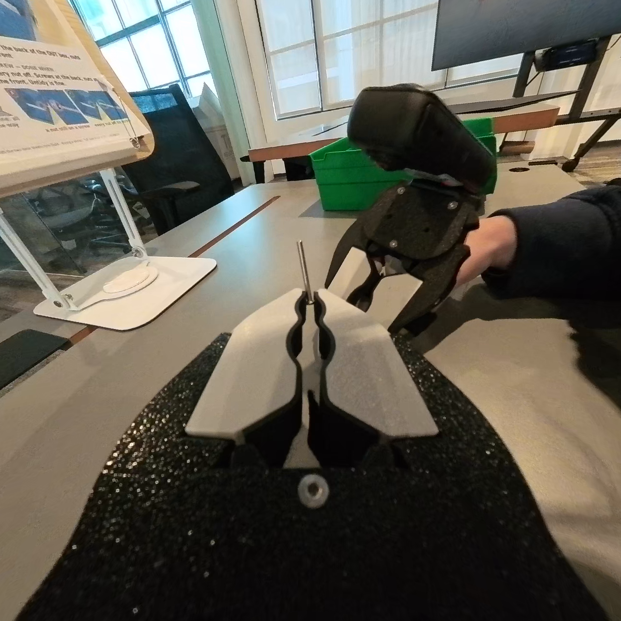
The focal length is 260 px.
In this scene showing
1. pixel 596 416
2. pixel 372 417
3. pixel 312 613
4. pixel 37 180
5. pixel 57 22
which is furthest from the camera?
pixel 57 22

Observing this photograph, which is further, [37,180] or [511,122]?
[511,122]

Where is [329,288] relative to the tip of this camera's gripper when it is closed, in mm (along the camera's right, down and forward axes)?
(15, -9, 71)

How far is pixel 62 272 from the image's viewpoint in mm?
2349

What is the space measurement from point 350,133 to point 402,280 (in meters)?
0.096

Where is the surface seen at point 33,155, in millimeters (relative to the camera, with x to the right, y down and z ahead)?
(-278, -156, 262)

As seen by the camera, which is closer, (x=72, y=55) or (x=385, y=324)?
(x=385, y=324)

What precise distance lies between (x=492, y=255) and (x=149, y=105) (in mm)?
1394

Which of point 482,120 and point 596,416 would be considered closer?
point 596,416

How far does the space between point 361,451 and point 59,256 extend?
11.595 ft

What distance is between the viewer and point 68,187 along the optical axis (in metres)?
2.531

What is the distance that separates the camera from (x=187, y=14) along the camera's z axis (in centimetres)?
343.9

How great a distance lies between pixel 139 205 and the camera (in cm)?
311.2

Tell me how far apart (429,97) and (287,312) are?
0.349 feet

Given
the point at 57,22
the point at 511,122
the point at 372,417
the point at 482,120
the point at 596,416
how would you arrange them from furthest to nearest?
the point at 511,122, the point at 482,120, the point at 57,22, the point at 596,416, the point at 372,417

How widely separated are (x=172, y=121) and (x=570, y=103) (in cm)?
351.8

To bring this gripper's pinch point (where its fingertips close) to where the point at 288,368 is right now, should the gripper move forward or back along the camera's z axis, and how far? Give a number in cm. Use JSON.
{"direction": "back", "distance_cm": 6.3}

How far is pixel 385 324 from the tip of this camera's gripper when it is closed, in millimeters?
66

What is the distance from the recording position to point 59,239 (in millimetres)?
2509

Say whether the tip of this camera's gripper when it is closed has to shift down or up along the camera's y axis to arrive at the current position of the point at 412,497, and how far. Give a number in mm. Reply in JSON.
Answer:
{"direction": "down", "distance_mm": 44}

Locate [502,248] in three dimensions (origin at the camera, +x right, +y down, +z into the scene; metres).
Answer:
(0.156, -0.051, 0.212)

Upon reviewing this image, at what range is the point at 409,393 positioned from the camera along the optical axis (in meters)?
0.074

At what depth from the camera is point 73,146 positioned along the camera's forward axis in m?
0.296

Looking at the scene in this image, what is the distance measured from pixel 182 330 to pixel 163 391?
232 millimetres

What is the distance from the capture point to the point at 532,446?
0.483 feet

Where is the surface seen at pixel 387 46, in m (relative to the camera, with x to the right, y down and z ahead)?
(0.897, -3.071, 3.030)

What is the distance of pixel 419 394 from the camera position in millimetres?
74
